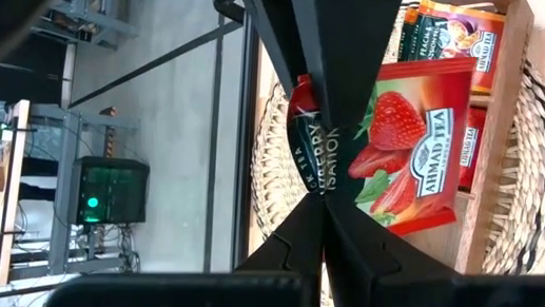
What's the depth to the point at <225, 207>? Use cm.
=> 201.8 cm
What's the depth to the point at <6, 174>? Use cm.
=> 233.9 cm
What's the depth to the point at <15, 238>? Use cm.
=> 234.0 cm
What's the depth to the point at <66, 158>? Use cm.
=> 254.4 cm
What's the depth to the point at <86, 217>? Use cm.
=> 250.6 cm
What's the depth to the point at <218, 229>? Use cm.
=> 204.1 cm
